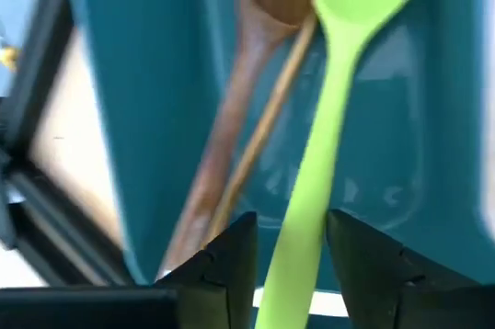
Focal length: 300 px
In its own frame, the gripper should go toward the teal bin at column 425, row 165 by 7 cm right and 1 cm up.
The forward distance from the fingertips along the approach axis to the teal bin at column 425, row 165 is 4 cm.
The gap from the gripper tips to the green spoon at column 327, row 146 is around 3 cm.
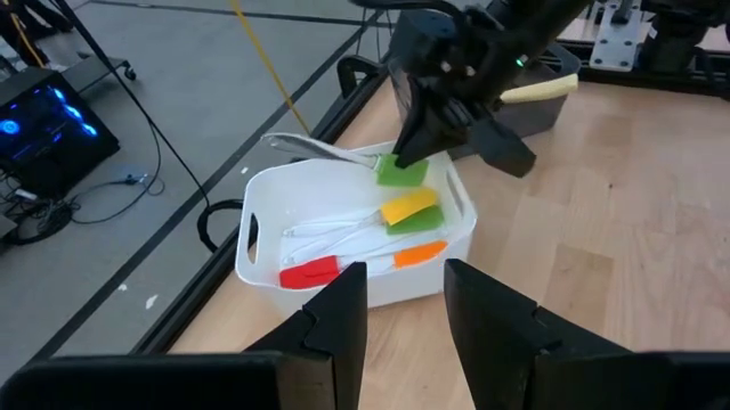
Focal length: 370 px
The forward distance from the fingertips along the approach axis to the white bin at column 265, row 246 is 25 cm.
The gap from the gripper tips to the green spatula at column 402, row 171 is around 27 cm.
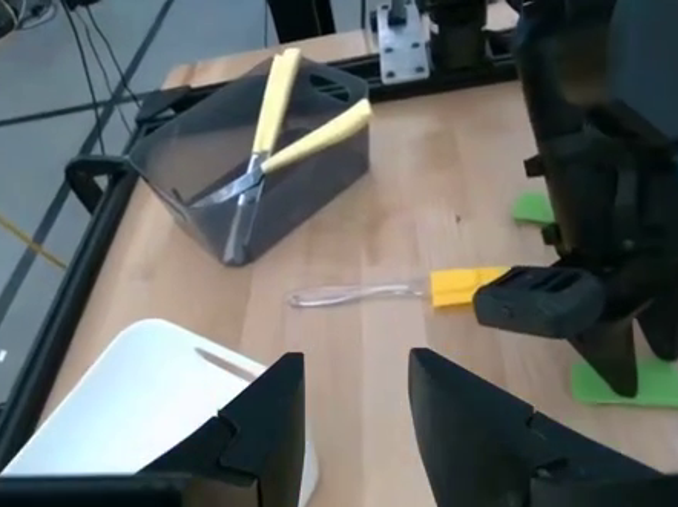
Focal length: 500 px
The forward distance from the fingertips along the approach axis to the brown bin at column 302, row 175 is 35 cm.
